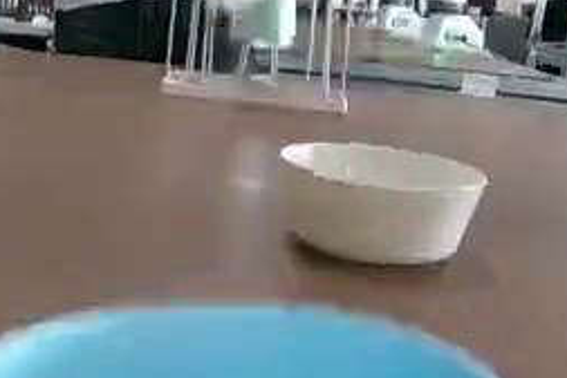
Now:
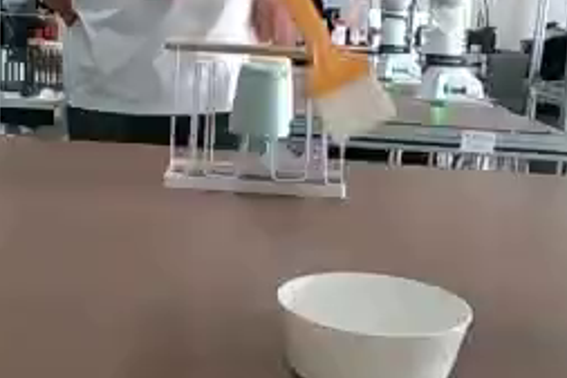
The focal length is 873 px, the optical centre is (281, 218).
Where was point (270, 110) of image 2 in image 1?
[270, 22]
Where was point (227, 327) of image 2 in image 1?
[224, 200]
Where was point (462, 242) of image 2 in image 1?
[467, 152]
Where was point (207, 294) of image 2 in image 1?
[203, 174]
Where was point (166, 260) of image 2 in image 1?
[161, 147]
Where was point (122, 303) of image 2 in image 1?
[113, 176]
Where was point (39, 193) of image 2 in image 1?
[30, 91]
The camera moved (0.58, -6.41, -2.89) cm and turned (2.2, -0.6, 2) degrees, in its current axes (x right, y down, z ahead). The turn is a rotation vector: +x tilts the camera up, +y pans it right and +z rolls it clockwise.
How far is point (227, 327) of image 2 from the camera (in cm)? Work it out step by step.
In image 1: (224, 200)
Lens distortion: small
Without the rotation = (224, 200) rotated by (-2.2, 0.6, -2) degrees = (233, 235)
Parallax in y = 235 − 327 = -92 px
Pixels from centre = 235 − 218 = 17 px
Depth = (focal length × move down − pixels from centre × move ahead) ÷ parallax = (873 × (-6.41) − 17 × (-2.89)) ÷ (-92) = (-5595.93 − (-49.13)) ÷ (-92) = -5546.8 ÷ (-92) = 60.3 cm
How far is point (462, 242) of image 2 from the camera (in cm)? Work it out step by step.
In image 1: (467, 152)
Lens distortion: small
Without the rotation = (467, 152) rotated by (-2.2, 0.6, -2) degrees = (474, 179)
Parallax in y = 179 − 242 = -63 px
Pixels from centre = 179 − 218 = -39 px
Depth = (focal length × move down − pixels from centre × move ahead) ÷ parallax = (873 × (-6.41) − (-39) × (-2.89)) ÷ (-63) = (-5595.93 − 112.71) ÷ (-63) = -5708.64 ÷ (-63) = 90.6 cm
